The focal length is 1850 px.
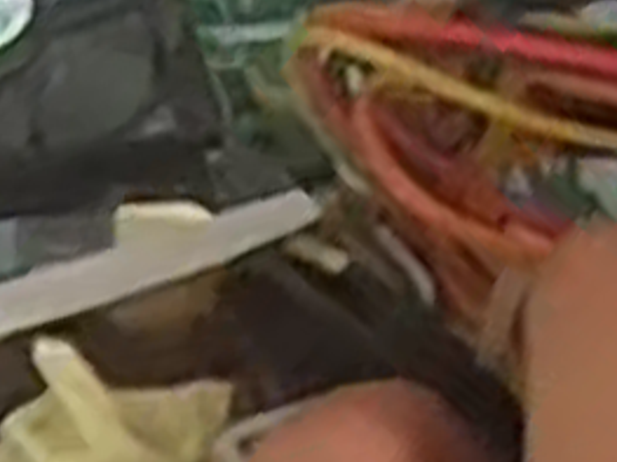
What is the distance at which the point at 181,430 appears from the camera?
0.22 metres

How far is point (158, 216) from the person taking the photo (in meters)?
0.32

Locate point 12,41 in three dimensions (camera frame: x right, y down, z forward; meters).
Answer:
(-0.053, -0.034, 0.331)

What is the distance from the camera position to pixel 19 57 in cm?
32.9

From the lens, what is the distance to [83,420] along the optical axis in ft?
0.70

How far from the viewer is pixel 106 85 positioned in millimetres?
341

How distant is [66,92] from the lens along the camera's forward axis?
0.34 m

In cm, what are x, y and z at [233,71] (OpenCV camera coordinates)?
(-1.8, -3.8, 44.3)

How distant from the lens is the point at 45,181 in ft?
1.03

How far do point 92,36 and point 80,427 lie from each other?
0.476 ft

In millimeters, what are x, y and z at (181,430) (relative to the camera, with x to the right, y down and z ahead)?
(-15, 24, 222)

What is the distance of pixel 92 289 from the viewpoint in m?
0.23

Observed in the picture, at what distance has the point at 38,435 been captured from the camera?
21.5 centimetres
